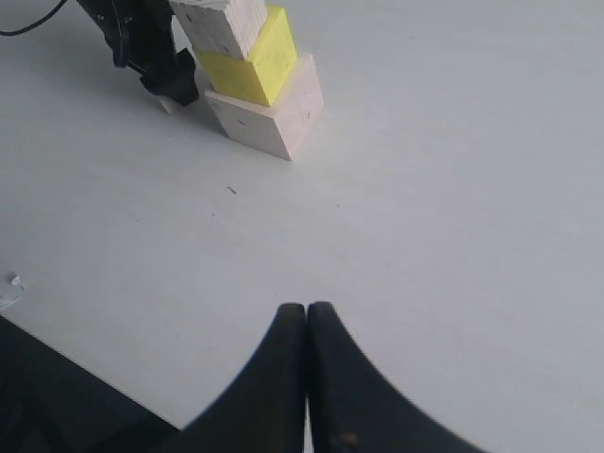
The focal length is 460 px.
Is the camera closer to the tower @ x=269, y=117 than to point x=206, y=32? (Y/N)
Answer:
N
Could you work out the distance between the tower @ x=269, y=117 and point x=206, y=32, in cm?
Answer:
Somewhere around 9.3 cm.
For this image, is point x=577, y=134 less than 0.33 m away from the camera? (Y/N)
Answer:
N
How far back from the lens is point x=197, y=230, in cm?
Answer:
It's roughly 48.0 cm from the lens.
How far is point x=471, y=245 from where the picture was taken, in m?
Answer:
Point x=471, y=245 sits about 0.414 m away.
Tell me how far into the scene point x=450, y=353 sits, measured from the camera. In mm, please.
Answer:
It's roughly 381 mm from the lens.
